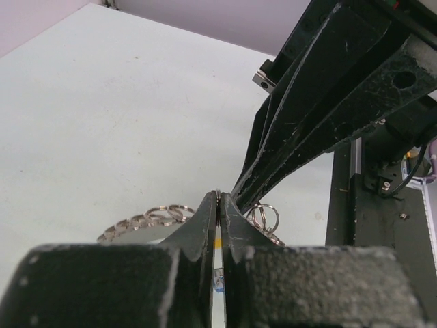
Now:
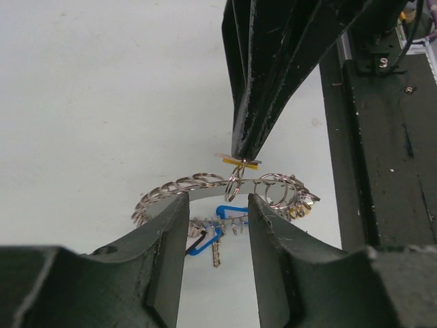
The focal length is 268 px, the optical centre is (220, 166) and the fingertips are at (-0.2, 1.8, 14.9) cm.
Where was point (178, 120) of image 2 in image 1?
[201, 173]
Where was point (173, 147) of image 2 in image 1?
[190, 194]
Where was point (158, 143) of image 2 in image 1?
[178, 187]
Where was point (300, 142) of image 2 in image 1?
[301, 229]
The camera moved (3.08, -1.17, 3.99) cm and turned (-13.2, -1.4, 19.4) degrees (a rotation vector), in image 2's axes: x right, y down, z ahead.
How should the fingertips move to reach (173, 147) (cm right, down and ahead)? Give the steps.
Same point in image 1: (190, 194)
Lens distortion: small
Without the rotation = (190, 194) rotated by (13.2, 1.4, -19.4) degrees = (197, 140)
Parallax in x = 197 - 173 = 24 px
Pixels from centre = 197 - 220 = -23 px
Depth = (focal length × move right - pixels from centre × move ahead) / parallax = (268 × 3.08 - (-23) × 3.99) / 24 = (825.44 - (-91.77)) / 24 = 917.21 / 24 = 38.2 cm
Right of the camera = (x - centre x) × depth / focal length = (173 - 220) × 38.2 / 268 = -6.7 cm
Down from the camera = (y - centre y) × depth / focal length = (147 - 166) × 38.2 / 268 = -2.7 cm
Offset = (right, down, depth) - fingertips = (-6.7, -2.7, 38.2) - (-0.2, 1.8, 14.9) = (-6.5, -4.5, 23.3) cm
Would closing now pinch that exact spot? no
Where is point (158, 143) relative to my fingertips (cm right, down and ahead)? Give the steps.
Same point in image 1: (178, 187)
Lens distortion: small
Without the rotation = (178, 187) rotated by (13.2, 1.4, -19.4) degrees = (183, 138)
Parallax in x = 183 - 158 = 25 px
Pixels from centre = 183 - 220 = -37 px
Depth = (focal length × move right - pixels from centre × move ahead) / parallax = (268 × 3.08 - (-37) × 3.99) / 25 = (825.44 - (-147.63)) / 25 = 973.07 / 25 = 38.9 cm
Right of the camera = (x - centre x) × depth / focal length = (158 - 220) × 38.9 / 268 = -9.0 cm
Down from the camera = (y - centre y) × depth / focal length = (143 - 166) × 38.9 / 268 = -3.3 cm
Offset = (right, down, depth) - fingertips = (-9.0, -3.3, 38.9) - (-0.2, 1.8, 14.9) = (-8.8, -5.1, 24.0) cm
Would closing now pinch that exact spot? no
